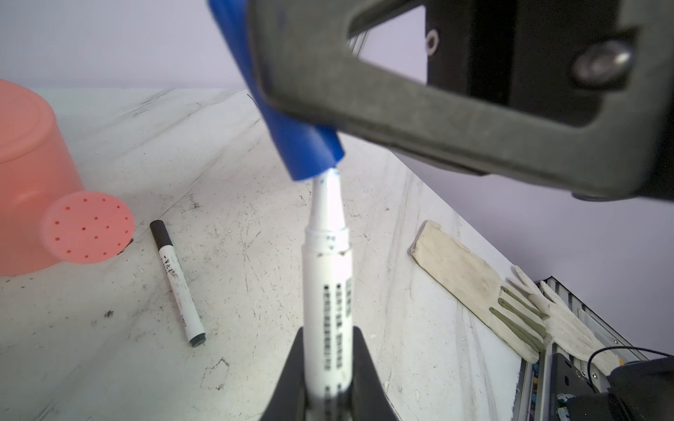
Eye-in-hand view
Farther one, the spot at (194,74) or the spot at (127,316)? Answer in a sentence.
Answer: The spot at (194,74), it's more distant.
Estimate the distance from the camera to the spot at (218,190). Measure in millimetres. Answer in a sentence.
Answer: The camera is 341 millimeters from the spot at (218,190).
Is the spot at (555,174) nearer to the camera than the spot at (434,55), or the other way round? Answer in a sentence.
Answer: The closer one is the spot at (555,174).
